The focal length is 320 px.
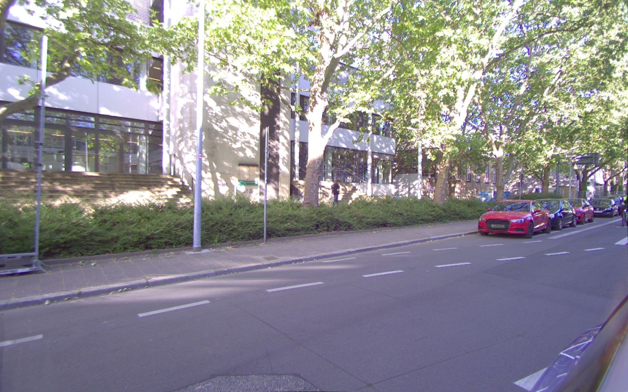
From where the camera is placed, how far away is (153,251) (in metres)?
7.51

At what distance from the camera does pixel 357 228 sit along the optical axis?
12.0 metres

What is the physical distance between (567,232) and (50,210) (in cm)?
1782

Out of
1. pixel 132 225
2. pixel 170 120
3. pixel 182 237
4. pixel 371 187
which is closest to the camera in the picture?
pixel 132 225

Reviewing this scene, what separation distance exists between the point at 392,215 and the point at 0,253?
12278 mm

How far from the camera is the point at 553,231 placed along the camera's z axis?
13739 millimetres

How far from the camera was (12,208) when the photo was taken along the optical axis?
7.02m

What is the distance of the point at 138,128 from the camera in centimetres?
2000

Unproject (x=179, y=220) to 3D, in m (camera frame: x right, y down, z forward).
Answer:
(-3.33, 0.71, 8.30)

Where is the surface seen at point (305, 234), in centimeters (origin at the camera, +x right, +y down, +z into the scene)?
(-15, 130, 1035)

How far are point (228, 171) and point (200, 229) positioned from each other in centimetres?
937

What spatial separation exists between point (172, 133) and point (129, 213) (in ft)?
33.3

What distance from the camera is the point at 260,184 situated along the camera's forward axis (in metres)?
18.6

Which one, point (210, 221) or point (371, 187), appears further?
point (371, 187)

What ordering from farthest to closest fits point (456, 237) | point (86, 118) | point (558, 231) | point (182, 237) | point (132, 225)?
point (86, 118) → point (558, 231) → point (456, 237) → point (182, 237) → point (132, 225)

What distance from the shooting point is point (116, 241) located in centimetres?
729

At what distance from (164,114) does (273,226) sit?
33.2 feet

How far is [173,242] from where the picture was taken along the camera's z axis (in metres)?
7.97

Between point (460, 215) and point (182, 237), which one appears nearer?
point (182, 237)

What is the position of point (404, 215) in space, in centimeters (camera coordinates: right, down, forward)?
(416, 100, 1422)

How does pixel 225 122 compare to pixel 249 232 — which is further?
pixel 225 122

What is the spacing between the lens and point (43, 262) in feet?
20.2

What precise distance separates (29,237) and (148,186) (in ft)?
28.2
